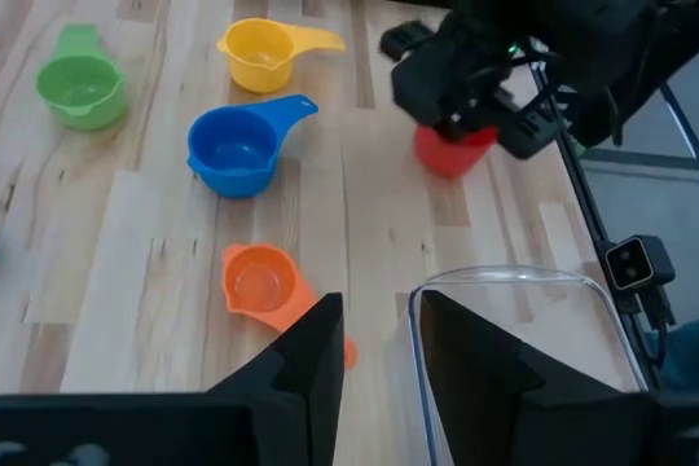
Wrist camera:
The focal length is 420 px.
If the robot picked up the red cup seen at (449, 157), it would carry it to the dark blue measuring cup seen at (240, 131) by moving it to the left in the frame.
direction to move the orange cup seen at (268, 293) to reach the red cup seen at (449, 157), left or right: right
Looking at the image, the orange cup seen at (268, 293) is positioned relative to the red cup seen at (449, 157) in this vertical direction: down.
